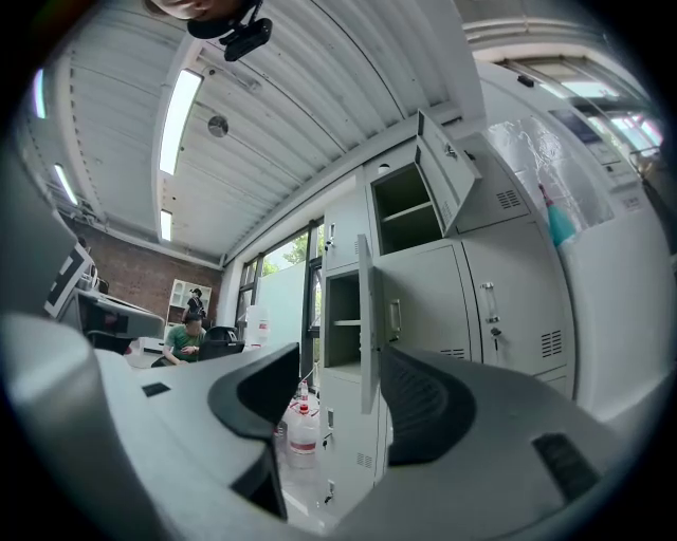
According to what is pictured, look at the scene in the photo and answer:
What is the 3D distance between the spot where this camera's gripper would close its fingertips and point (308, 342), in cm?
188.7

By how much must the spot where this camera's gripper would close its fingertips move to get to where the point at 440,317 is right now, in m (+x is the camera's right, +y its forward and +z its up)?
(0.317, 0.322, -0.098)

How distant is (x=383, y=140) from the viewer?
4.239 ft

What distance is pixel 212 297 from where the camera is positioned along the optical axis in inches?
150.13

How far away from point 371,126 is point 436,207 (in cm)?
143.1

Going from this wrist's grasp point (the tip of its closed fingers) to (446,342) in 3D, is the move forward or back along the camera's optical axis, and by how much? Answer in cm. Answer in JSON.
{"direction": "forward", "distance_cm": 28.9}

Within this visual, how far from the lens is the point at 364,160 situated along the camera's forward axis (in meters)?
1.487

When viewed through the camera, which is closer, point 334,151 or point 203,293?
point 334,151

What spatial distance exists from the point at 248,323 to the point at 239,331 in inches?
85.82

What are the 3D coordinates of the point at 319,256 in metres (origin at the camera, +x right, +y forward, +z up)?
(-0.235, 2.005, 0.151)

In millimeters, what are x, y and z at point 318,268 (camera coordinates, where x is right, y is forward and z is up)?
(-254, 2047, -10)

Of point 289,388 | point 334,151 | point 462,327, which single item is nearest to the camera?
point 289,388

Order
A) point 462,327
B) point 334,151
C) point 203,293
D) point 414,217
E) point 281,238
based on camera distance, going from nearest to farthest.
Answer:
point 462,327 < point 414,217 < point 334,151 < point 281,238 < point 203,293

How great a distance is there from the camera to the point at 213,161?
1477 mm

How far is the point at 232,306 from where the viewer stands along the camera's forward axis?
3.421 metres

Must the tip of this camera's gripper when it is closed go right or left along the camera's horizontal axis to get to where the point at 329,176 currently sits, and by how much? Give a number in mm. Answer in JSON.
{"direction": "left", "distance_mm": 99}

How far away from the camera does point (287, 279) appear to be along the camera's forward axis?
246.3cm

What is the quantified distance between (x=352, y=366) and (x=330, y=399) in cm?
18.1

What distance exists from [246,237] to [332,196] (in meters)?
2.237

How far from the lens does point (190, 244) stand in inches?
132.60

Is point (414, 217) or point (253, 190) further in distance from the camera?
point (253, 190)

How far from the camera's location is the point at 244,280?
12.175 ft

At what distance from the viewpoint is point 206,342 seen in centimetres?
95.7

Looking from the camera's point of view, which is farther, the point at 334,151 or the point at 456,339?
the point at 334,151

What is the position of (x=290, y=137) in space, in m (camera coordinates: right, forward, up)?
(-0.512, 1.385, 1.387)

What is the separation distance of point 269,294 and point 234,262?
181.5 centimetres

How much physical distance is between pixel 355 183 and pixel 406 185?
903mm
